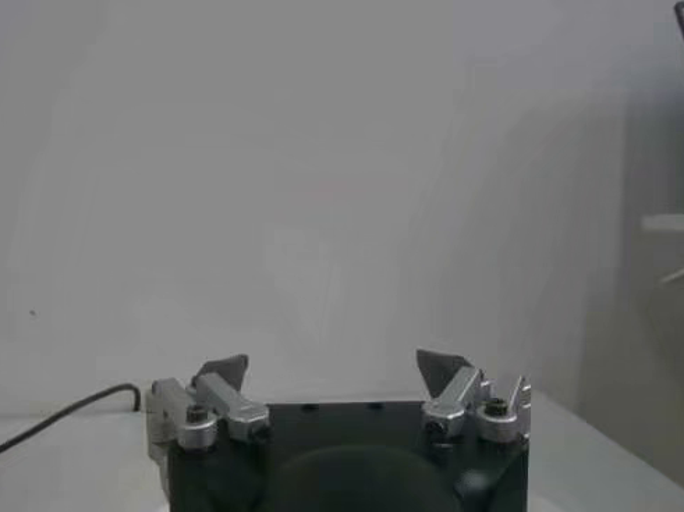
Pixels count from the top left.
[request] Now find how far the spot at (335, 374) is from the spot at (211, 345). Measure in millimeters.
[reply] It's about 159 mm.
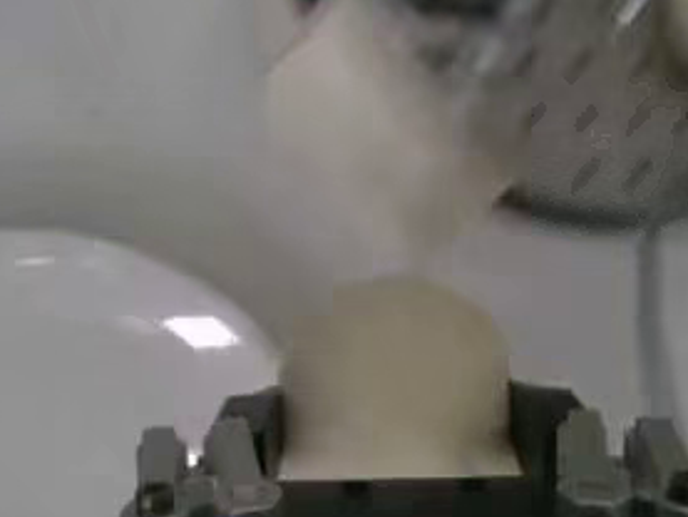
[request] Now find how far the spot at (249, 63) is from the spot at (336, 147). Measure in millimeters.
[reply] It's about 203 mm.
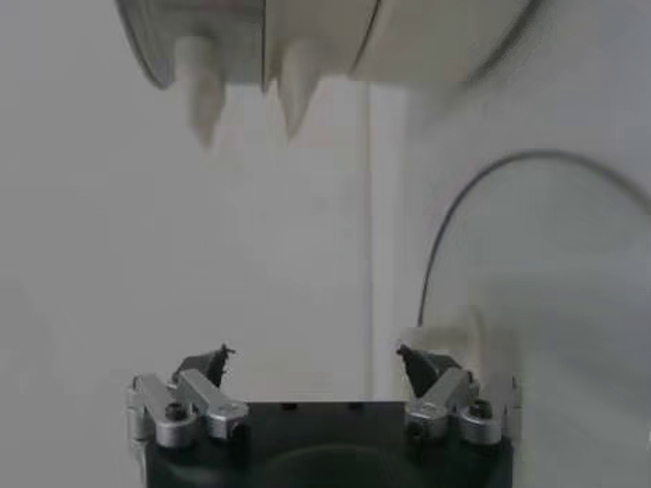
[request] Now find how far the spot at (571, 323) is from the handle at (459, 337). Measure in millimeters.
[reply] It's about 125 mm.
